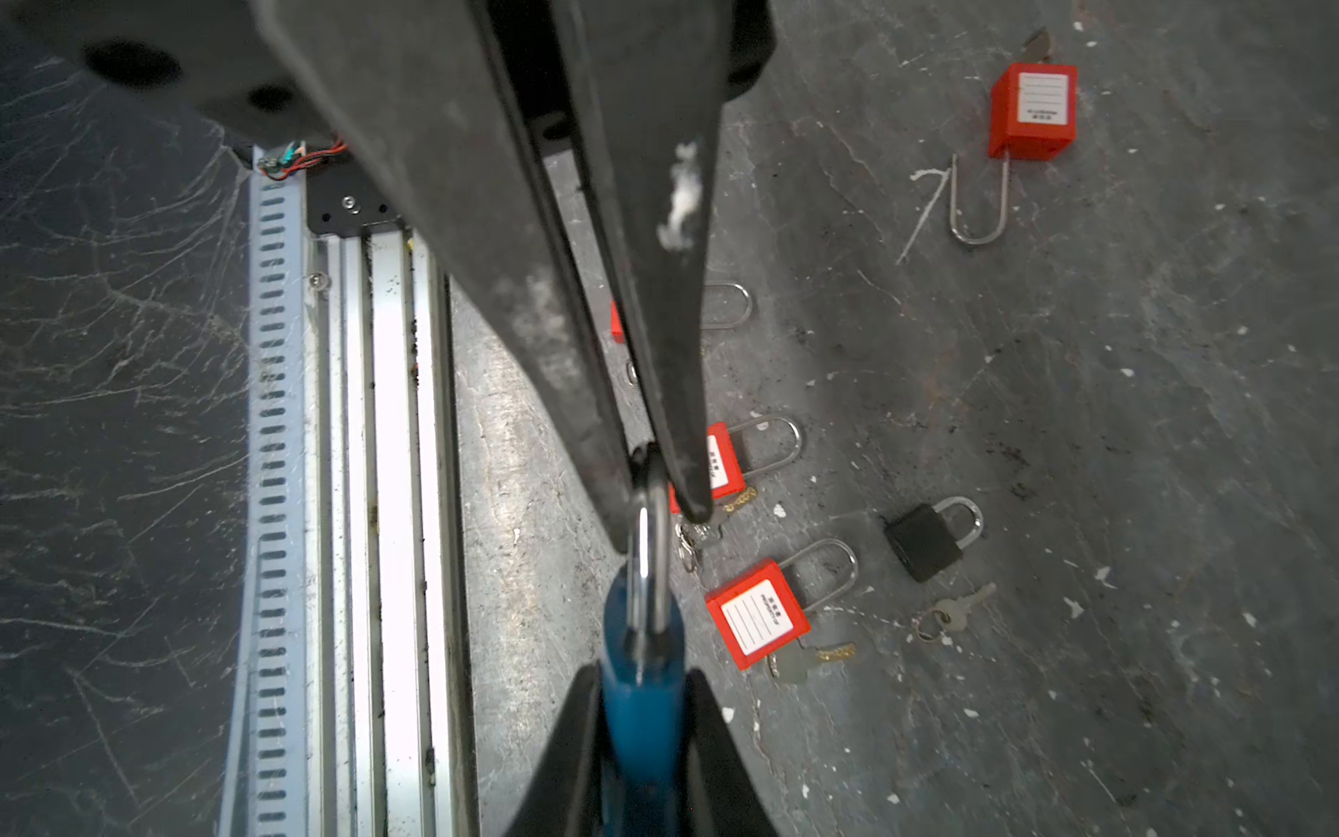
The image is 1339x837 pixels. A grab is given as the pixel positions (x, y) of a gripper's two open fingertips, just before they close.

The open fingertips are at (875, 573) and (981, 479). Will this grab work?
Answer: Yes

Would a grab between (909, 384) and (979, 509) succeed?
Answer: No

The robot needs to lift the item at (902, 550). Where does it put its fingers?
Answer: [[905, 487], [962, 575]]

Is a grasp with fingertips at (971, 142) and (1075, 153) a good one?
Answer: Yes

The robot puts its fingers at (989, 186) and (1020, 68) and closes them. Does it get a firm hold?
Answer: Yes

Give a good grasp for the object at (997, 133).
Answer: [[1022, 184], [1028, 59]]

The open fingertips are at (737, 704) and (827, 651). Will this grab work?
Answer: No

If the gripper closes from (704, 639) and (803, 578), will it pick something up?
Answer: Yes

